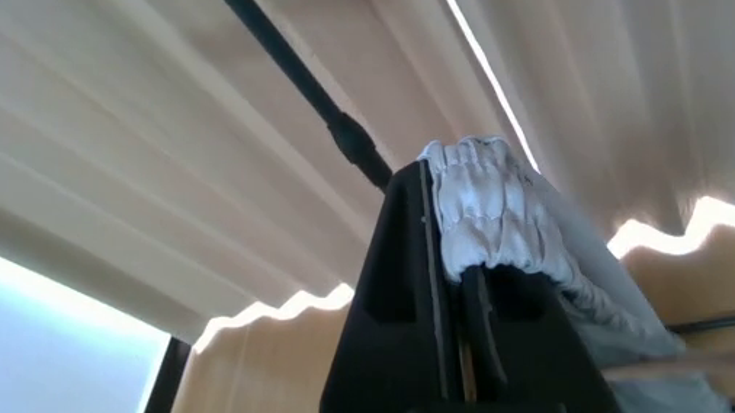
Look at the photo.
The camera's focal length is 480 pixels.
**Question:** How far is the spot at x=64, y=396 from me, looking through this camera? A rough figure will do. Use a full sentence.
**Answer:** The spot at x=64, y=396 is at a depth of 52 inches.

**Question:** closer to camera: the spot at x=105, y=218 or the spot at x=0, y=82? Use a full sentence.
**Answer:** Weighing the spot at x=105, y=218 against the spot at x=0, y=82 for camera distance, the nearer is the spot at x=0, y=82.

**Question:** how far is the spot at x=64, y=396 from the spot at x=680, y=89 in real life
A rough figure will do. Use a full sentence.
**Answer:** The spot at x=680, y=89 and the spot at x=64, y=396 sit about 63 inches from each other.

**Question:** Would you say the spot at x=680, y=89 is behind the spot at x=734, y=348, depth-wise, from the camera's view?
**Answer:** No.

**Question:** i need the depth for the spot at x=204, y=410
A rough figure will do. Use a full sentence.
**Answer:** The distance from the camera to the spot at x=204, y=410 is 59 inches.

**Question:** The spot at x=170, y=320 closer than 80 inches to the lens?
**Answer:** Yes.

